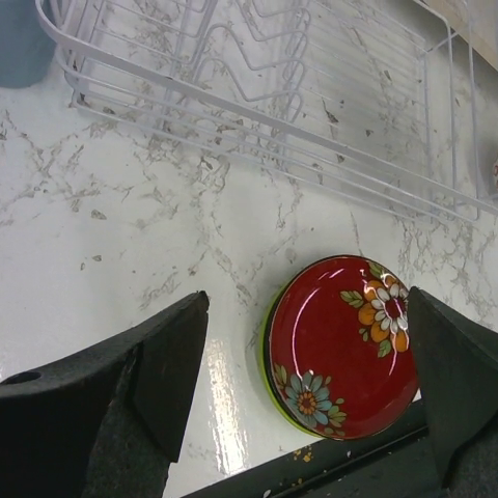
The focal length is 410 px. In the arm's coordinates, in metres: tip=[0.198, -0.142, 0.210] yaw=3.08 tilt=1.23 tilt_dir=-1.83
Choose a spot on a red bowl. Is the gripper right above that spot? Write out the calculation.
Red bowl: at (341, 348)
Where the gripper would land: (180, 341)
Error right in the image: about 0.136 m
Error up in the image: about -0.003 m
Image right, in the arm's axes = (cos(yaw), sin(yaw)) = (cos(3.08), sin(3.08)) = (-0.998, 0.062)
Image up, in the arm's axes = (-sin(yaw), cos(yaw)) = (-0.062, -0.998)
Move = error right * image right + error up * image up = 0.136 * (-0.998, 0.062) + (-0.003) * (-0.062, -0.998) = (-0.136, 0.011) m
New position = tip + move = (0.198, -0.142) + (-0.136, 0.011) = (0.062, -0.131) m
Distance to move = sqrt((-0.136)^2 + 0.011^2) = 0.136 m
Lined up (within 0.02 m)? 0.136 >= 0.02, so no
